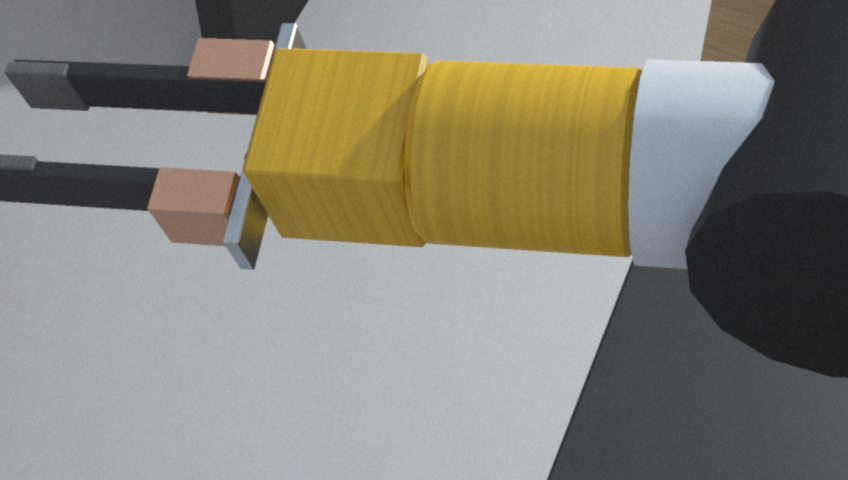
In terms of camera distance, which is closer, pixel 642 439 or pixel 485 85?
pixel 485 85

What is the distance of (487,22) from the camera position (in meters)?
2.29

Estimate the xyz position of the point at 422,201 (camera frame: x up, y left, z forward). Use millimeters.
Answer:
(13, 1, 504)

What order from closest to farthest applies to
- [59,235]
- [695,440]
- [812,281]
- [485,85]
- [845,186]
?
[845,186]
[812,281]
[485,85]
[695,440]
[59,235]

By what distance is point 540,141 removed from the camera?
1.602ft

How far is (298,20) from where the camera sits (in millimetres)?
2303

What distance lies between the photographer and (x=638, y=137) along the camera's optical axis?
0.48 m

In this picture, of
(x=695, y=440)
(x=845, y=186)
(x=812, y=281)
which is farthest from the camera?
(x=695, y=440)

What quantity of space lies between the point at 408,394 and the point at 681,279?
1033 millimetres

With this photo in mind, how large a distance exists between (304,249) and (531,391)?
0.37 metres

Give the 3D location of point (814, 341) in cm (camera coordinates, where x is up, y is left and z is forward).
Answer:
(-3.3, -12.6, 48.8)

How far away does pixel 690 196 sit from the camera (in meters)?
0.47

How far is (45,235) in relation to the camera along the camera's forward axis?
6.754ft

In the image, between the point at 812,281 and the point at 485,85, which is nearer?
the point at 812,281

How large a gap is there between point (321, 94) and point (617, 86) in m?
0.10

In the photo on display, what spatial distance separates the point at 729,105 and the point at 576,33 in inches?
71.94

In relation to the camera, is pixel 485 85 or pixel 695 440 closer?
pixel 485 85

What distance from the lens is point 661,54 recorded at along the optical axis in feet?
7.38

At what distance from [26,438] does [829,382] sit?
125.7 centimetres

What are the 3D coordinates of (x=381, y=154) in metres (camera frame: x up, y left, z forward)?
(0.029, 0.014, 0.506)

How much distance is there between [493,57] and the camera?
2250 millimetres

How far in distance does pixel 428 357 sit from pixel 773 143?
149.0 cm

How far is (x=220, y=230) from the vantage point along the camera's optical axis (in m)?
0.53
